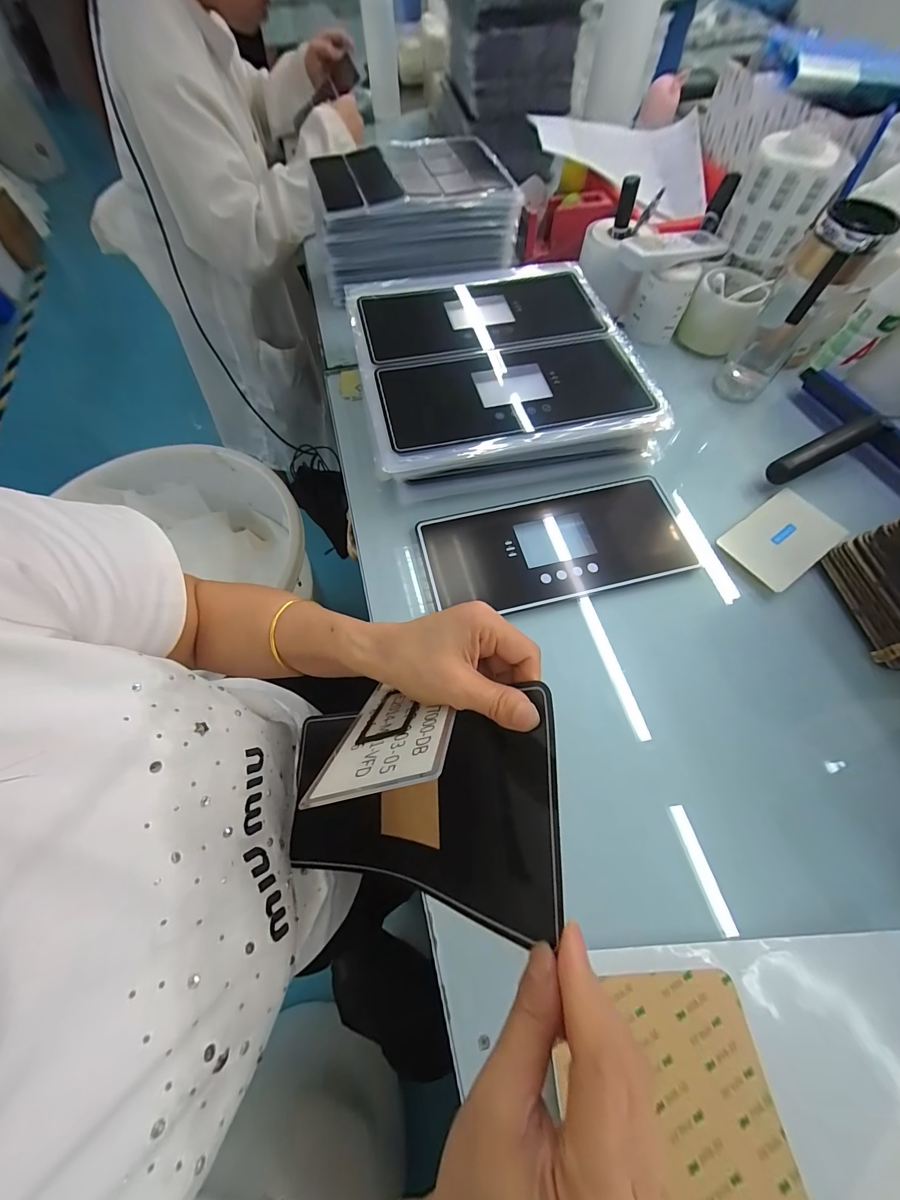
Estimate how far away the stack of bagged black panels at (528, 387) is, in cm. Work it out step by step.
Endpoints: (372, 443), (667, 401)
Physical size ≈ 36.4 cm
Size in the image = √((667 − 372)² + (443 − 401)²) = 298 px
Focal length ≈ 390 px
Distance from the camera = focal length × physical size / size in the image = 390 × 36.4 / 298 = 47.6 cm
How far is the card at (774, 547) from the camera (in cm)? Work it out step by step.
Endpoints: (745, 569), (817, 508)
Physical size ≈ 10.3 cm
Size in the image = √((817 − 745)² + (569 − 508)²) = 94 px
Distance from the camera = focal length × physical size / size in the image = 390 × 10.3 / 94 = 42.7 cm
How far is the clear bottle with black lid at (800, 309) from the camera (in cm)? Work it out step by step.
Endpoints: (877, 202), (716, 393)
Physical size ≈ 28.9 cm
Size in the image = √((877 − 716)² + (393 − 202)²) = 250 px
Distance from the camera = focal length × physical size / size in the image = 390 × 28.9 / 250 = 45.1 cm
